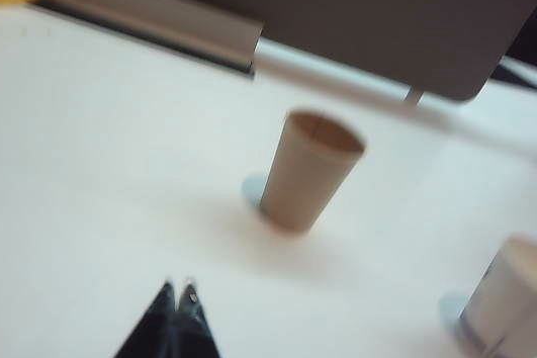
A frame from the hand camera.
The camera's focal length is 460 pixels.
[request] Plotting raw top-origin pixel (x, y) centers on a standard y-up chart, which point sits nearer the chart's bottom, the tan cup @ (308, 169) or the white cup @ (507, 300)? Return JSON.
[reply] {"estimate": "the tan cup"}
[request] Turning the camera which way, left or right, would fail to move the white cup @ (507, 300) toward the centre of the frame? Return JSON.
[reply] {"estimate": "left"}
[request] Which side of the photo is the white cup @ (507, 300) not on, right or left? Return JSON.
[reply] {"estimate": "left"}
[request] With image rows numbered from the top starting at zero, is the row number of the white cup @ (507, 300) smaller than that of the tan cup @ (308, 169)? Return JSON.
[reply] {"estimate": "no"}
